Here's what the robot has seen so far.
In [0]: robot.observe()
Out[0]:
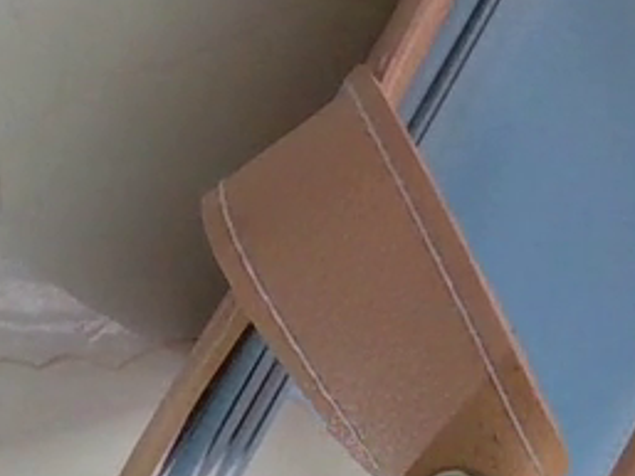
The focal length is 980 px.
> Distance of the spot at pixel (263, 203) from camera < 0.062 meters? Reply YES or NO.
NO
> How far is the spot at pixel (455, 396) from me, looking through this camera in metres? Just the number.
0.086
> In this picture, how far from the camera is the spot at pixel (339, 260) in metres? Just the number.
0.089
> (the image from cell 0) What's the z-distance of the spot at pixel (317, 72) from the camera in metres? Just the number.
0.171
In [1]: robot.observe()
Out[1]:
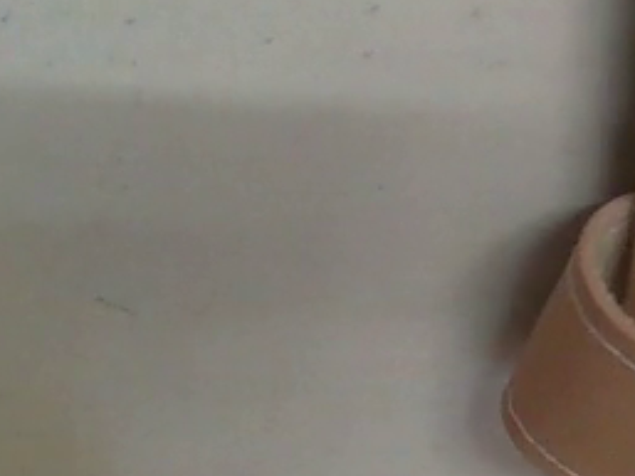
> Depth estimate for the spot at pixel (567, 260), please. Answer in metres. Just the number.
0.104
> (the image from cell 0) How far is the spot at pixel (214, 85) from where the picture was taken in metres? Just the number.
0.162
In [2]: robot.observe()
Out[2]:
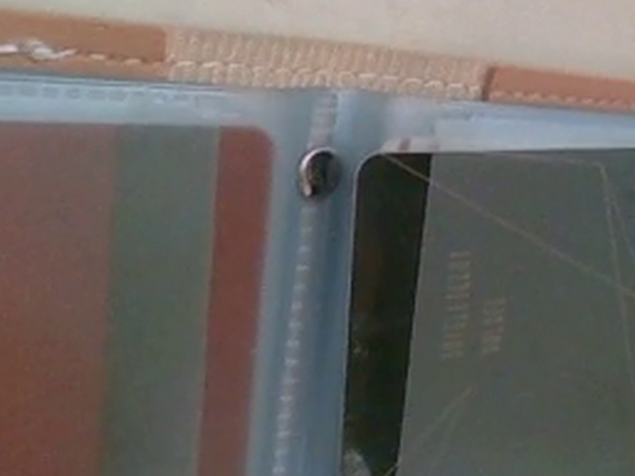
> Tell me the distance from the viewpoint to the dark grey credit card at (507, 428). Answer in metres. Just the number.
0.133
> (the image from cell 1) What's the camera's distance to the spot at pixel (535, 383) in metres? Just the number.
0.098
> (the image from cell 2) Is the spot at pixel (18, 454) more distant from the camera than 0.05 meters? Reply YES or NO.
YES
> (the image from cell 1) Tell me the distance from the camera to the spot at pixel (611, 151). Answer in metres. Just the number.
0.099
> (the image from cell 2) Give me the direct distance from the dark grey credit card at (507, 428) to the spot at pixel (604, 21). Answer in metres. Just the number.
0.060
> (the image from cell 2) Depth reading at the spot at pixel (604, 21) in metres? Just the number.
0.135
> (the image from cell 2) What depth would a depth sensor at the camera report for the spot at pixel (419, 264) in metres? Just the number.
0.120
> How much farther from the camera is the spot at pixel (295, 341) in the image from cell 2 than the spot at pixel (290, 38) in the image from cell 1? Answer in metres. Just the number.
0.028
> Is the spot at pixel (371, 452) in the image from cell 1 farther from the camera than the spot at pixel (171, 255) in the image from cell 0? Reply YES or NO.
NO
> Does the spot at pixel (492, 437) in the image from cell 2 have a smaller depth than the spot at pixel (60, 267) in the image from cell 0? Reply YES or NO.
YES
